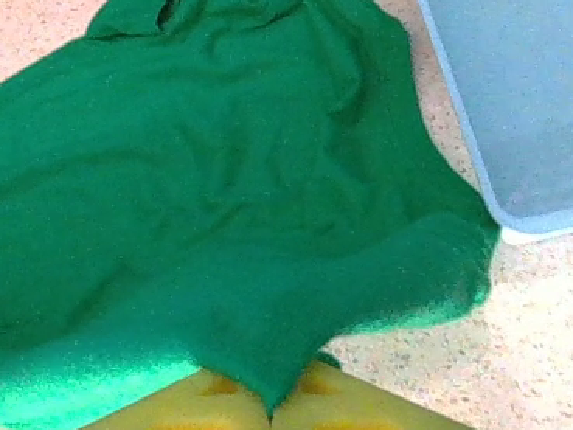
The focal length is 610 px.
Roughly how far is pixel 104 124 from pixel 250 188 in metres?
0.13

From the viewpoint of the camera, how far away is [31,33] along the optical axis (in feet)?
1.67

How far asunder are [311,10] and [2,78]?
0.28 m

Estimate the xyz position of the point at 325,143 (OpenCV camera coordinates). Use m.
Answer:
(0.024, -0.046, 0.387)

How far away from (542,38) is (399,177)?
0.409 feet

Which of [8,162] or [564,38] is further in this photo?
[8,162]

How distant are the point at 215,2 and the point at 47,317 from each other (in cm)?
25.8

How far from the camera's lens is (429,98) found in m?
0.39

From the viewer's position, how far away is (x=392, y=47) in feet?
1.29

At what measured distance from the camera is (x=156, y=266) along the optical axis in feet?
1.35

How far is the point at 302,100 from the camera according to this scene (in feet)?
1.34

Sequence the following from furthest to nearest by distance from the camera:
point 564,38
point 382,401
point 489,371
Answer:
point 564,38 > point 489,371 > point 382,401

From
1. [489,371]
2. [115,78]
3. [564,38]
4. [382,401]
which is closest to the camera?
[382,401]

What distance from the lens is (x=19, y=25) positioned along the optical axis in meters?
0.52

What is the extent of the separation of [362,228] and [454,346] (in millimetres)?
83

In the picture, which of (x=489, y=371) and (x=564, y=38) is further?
(x=564, y=38)

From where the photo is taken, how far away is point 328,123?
39.0 centimetres

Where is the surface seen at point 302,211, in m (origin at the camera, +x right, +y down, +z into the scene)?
(0.009, -0.003, 0.386)

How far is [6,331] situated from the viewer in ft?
1.43

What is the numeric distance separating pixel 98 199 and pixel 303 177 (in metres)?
0.16

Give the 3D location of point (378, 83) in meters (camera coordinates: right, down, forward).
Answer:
(0.060, -0.087, 0.394)

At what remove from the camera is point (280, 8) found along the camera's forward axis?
0.42 meters

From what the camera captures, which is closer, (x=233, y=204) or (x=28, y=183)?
(x=233, y=204)
